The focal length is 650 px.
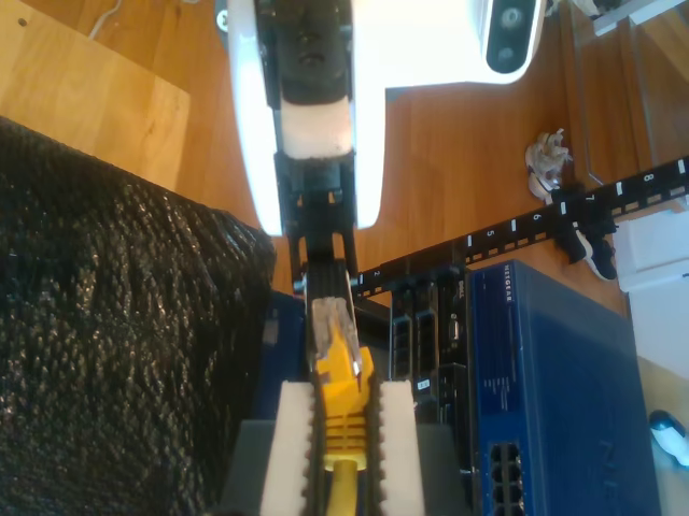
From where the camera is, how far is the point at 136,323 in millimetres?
518

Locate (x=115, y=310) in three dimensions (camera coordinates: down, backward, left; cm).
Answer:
(4.2, -50.8, 18.2)

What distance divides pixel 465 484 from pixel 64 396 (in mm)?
298

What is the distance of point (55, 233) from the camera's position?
48.6 centimetres

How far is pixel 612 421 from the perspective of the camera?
56.8cm

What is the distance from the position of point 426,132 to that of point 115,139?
6.270ft

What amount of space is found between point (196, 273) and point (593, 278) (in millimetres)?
2873

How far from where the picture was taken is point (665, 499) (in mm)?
667

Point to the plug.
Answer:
(325, 324)

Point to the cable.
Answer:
[342,413]

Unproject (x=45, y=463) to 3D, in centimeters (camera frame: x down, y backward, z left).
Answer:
(14.3, -45.2, 21.0)

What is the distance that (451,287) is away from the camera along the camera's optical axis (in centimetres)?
56.1

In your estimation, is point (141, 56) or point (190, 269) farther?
point (141, 56)

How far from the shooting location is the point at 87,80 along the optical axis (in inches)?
25.71

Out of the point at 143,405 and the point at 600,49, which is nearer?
the point at 143,405

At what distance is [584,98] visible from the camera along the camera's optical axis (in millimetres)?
3300

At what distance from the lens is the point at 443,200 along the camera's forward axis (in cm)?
241.6

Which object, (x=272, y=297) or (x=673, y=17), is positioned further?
(x=673, y=17)

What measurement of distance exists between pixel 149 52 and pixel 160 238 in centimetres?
135.2
